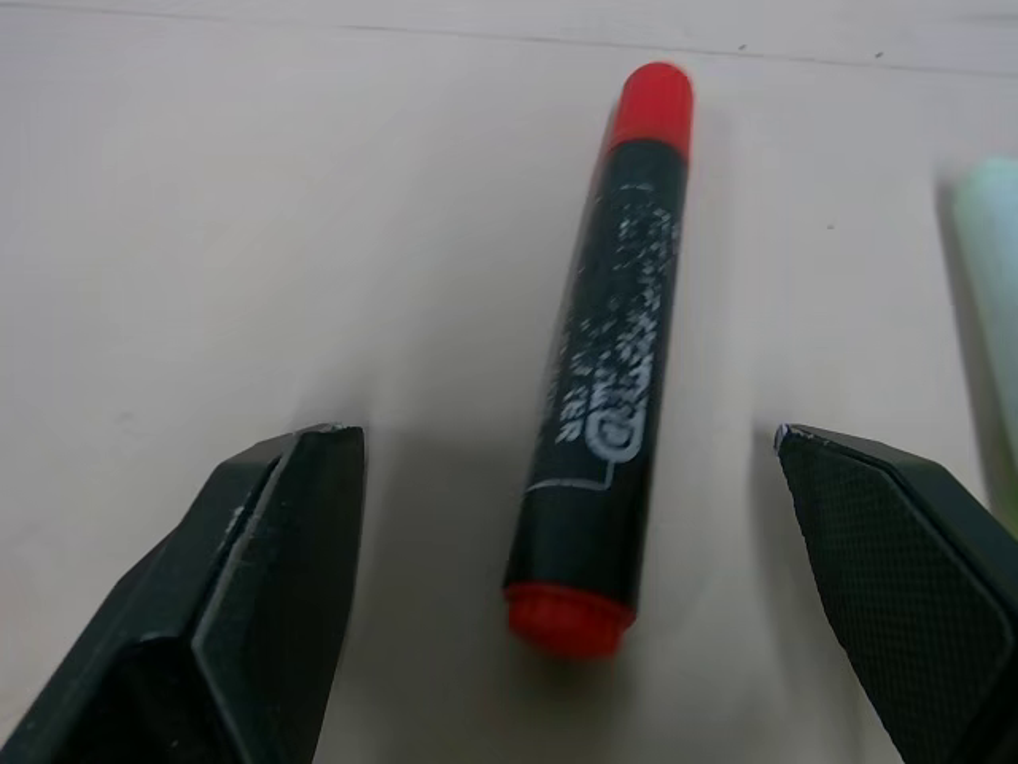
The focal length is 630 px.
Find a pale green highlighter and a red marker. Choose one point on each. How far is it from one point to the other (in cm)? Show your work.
Pale green highlighter: pixel (993, 288), depth ≈ 12.4 cm
Red marker: pixel (605, 400), depth ≈ 9.2 cm
Gap across the image ≈ 8.6 cm
Depth gap = 12.4 - 9.2 = 3.2 cm
Total distance = sqrt(gap across the image^2 + depth gap^2) = sqrt(8.6^2 + 3.2^2) = 9.2 cm
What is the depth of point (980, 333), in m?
0.121
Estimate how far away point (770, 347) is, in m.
0.116
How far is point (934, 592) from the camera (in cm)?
6.3
